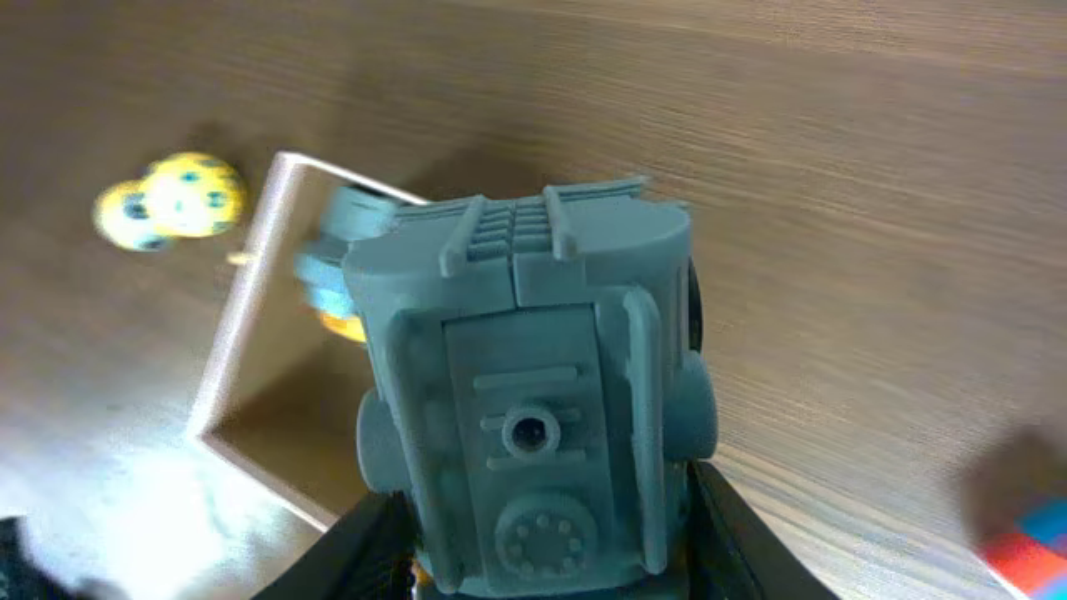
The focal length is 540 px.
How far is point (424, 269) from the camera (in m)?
0.07
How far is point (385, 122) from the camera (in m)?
0.42
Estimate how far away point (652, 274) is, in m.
0.07
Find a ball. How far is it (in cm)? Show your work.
Location: (190, 185)
Opposite edges: (193, 154), (193, 237)
Apparent span = 237 - 154 = 83 px
Real span ≈ 6.5 cm
Distance from the camera = focal length × real span / apparent span = 540 × 6.5 / 83 = 42.3 cm
